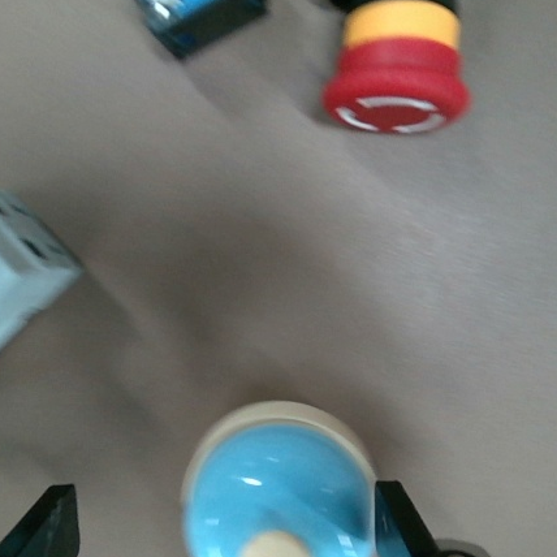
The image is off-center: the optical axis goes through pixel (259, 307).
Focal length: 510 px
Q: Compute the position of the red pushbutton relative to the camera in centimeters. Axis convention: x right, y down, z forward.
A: (3.4, -5.4, 12.1)
